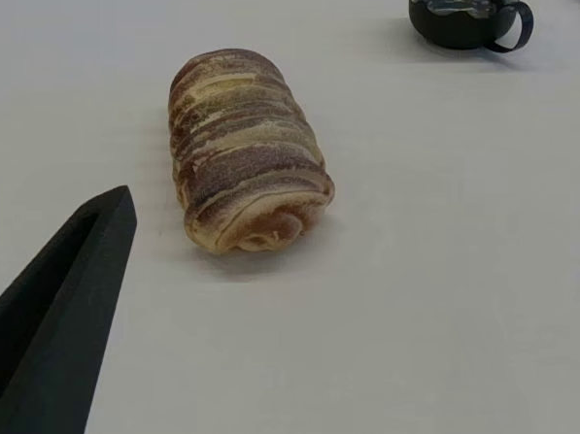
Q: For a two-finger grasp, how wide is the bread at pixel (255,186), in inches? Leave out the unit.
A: 2.6
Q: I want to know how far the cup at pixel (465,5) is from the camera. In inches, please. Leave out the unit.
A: 16.2
